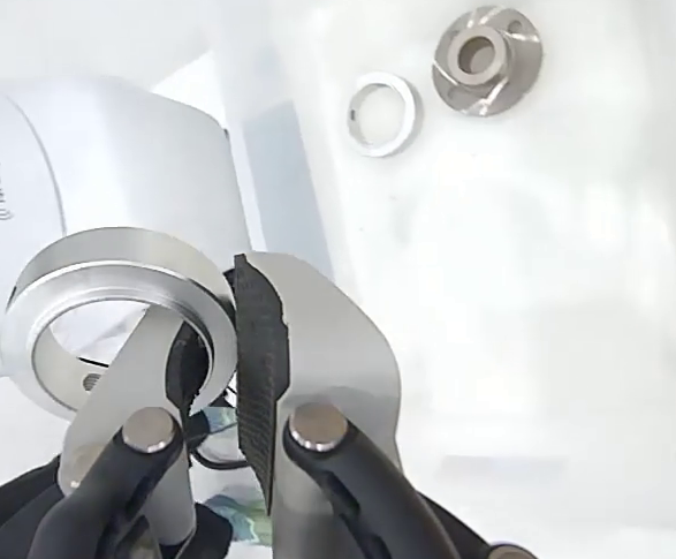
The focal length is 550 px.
The Euclidean distance from the surface at (349, 9) to the surface at (302, 282) measures 0.291 m.
The extra depth of the surface at (431, 372) over the surface at (364, 384) is 0.261 m.
Checking the surface at (302, 282) against the surface at (606, 362), the farther from the camera turns out to be the surface at (606, 362).
The Euclidean distance from the surface at (606, 362) to the surface at (472, 44) measures 0.183 m.
From the camera's viewpoint, the closer of the surface at (472, 44) and the surface at (349, 9) is the surface at (472, 44).
